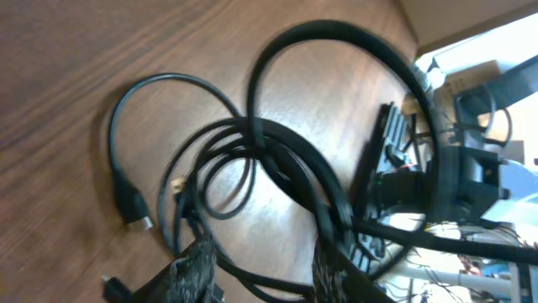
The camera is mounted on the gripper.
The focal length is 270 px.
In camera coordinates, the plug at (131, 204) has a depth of 8 inches.
